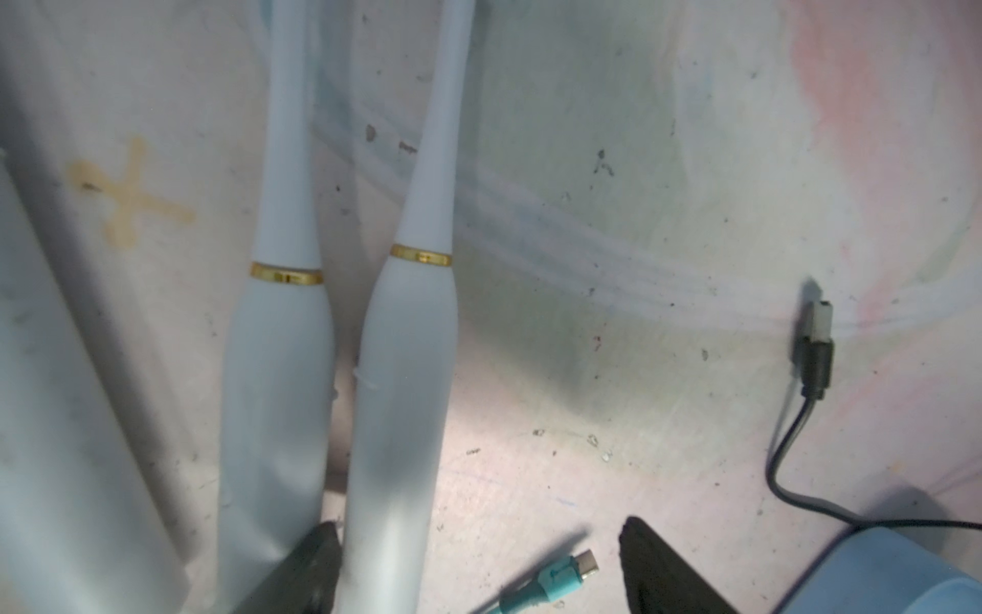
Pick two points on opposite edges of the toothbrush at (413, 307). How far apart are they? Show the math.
Physical span ≈ 2.1 cm
Endpoints: (370, 301), (457, 314)
Span in pixels = √((457 - 370)² + (314 - 301)²) = 88 px
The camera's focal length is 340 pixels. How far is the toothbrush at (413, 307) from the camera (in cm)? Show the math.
Distance = focal length · physical span / span in pixels = 340 · 2.1 / 88 = 8.1 cm
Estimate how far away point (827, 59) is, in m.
0.100
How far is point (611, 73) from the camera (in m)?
0.090
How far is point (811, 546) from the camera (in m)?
0.161
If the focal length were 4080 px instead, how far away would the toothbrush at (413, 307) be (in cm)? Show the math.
Distance = focal length · physical span / span in pixels = 4080 · 2.1 / 88 = 97.4 cm
